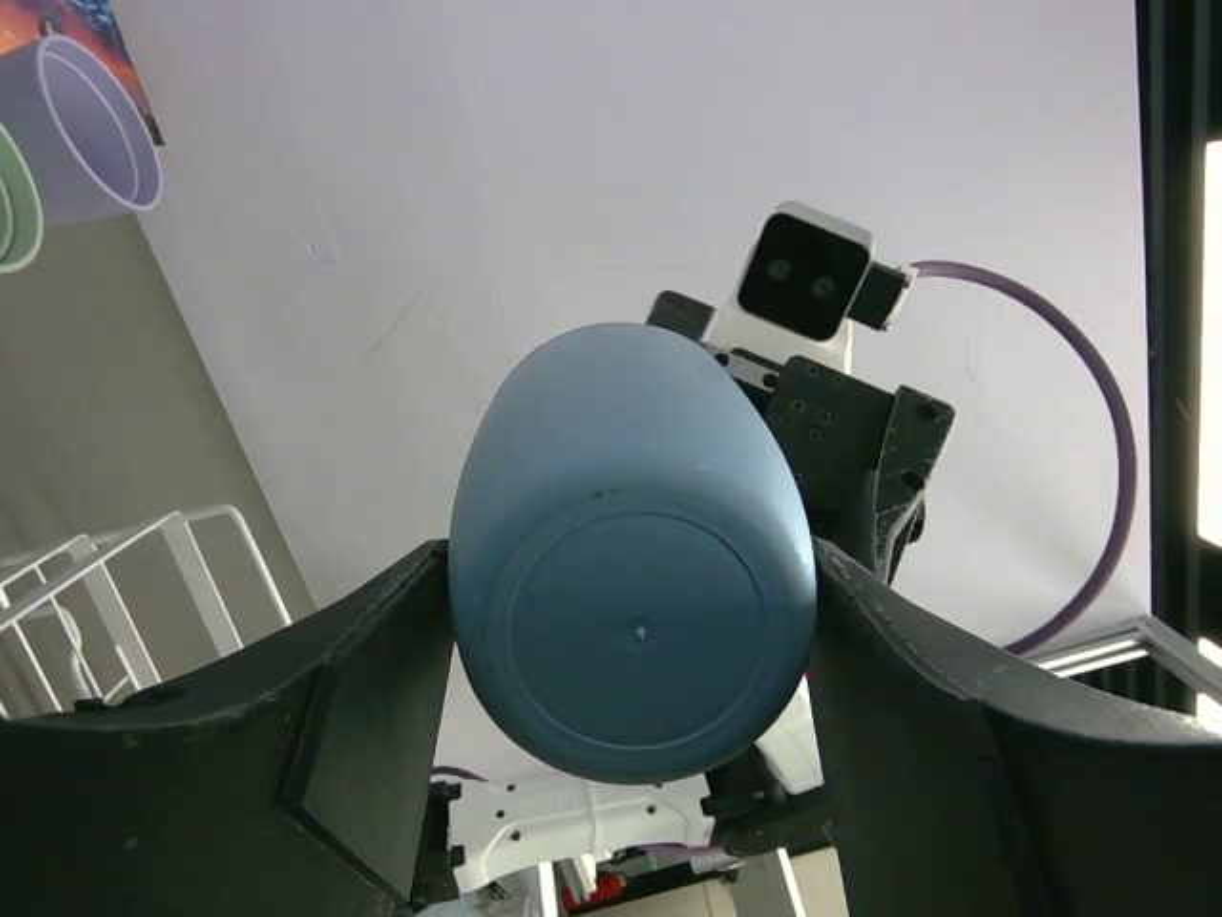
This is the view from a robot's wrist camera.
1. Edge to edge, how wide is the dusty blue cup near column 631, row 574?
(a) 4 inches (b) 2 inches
(b) 2 inches
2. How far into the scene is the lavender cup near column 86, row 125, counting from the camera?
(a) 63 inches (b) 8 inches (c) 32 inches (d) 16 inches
(d) 16 inches
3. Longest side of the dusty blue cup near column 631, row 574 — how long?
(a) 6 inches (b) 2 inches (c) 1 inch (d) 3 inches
(d) 3 inches
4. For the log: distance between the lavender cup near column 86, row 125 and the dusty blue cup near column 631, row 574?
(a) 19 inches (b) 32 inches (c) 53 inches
(a) 19 inches
